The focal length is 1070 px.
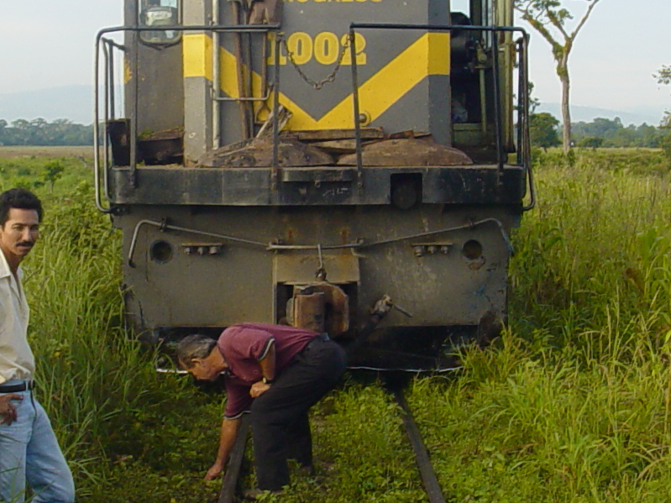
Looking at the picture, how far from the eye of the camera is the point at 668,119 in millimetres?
27958

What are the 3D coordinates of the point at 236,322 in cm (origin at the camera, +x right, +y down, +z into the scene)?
(-65, 46, 700)

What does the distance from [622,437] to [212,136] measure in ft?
11.1

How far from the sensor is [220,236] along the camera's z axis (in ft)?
22.5

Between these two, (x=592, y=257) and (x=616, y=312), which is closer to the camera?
(x=616, y=312)

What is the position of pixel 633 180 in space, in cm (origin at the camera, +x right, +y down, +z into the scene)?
(388, -92, 1407)

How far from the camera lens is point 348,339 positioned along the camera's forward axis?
7.03 meters

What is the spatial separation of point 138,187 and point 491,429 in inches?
103

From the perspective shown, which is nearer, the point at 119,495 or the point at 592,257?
the point at 119,495

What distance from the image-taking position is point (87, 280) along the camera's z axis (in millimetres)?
7720

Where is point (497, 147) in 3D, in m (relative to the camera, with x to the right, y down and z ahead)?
(1.18, -0.76, 7.84)

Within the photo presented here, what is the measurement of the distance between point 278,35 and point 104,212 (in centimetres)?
159

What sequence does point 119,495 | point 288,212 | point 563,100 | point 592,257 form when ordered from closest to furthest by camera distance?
point 119,495, point 288,212, point 592,257, point 563,100

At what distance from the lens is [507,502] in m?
5.17

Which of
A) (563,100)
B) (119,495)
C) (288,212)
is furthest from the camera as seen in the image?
(563,100)

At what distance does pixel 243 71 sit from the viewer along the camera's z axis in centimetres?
739

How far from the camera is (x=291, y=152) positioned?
6804 mm

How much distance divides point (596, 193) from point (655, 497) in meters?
7.73

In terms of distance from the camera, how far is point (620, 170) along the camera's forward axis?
17971 millimetres

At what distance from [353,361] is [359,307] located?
56 centimetres

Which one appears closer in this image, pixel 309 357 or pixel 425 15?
pixel 309 357

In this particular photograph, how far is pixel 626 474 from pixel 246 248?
280 centimetres

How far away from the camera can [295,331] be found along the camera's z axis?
19.6ft
